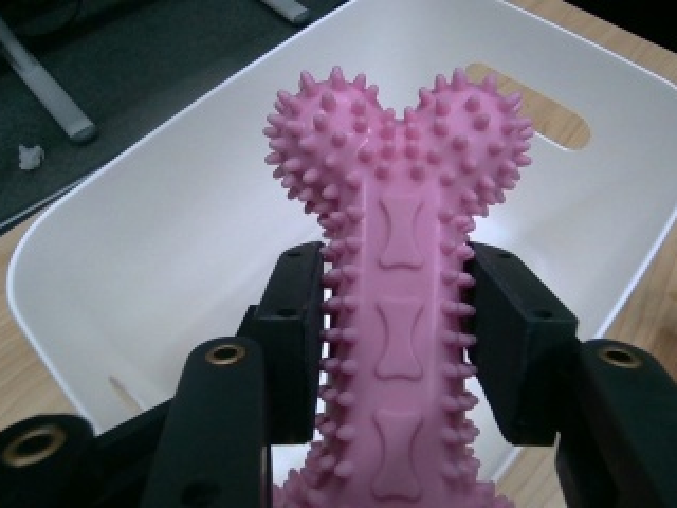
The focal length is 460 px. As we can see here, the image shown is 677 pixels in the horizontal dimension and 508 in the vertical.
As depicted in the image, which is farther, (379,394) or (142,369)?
(142,369)

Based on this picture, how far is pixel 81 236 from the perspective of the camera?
0.629ft

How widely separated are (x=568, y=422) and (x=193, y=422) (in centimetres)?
5.6

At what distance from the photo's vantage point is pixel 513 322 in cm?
7.3

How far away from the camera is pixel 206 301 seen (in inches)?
11.21

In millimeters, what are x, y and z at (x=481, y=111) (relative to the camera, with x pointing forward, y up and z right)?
(84, 26, 26)

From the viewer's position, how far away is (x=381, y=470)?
0.069 meters

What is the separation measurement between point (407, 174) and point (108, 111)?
1.479 metres

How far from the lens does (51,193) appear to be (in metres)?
1.200

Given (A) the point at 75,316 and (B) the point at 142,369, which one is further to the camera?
(B) the point at 142,369

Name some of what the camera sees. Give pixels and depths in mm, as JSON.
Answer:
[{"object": "pink spiked bone toy", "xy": [394, 244], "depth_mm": 80}]

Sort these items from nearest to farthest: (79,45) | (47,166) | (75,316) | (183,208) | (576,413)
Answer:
(576,413), (75,316), (183,208), (47,166), (79,45)

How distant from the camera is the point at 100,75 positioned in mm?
1412

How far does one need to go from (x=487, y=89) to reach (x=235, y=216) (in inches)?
8.01

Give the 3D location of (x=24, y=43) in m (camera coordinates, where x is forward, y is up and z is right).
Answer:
(1.488, 0.676, -1.008)

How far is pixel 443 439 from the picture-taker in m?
0.071

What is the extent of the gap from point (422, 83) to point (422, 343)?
0.843 ft

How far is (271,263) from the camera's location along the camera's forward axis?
31.5cm
